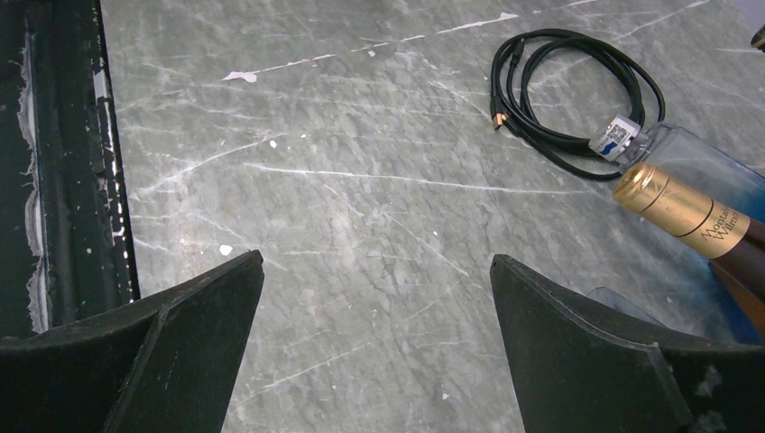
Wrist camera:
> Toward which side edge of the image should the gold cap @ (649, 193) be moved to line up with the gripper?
left
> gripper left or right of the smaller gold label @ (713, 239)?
left
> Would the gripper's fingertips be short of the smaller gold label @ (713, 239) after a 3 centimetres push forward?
Yes.
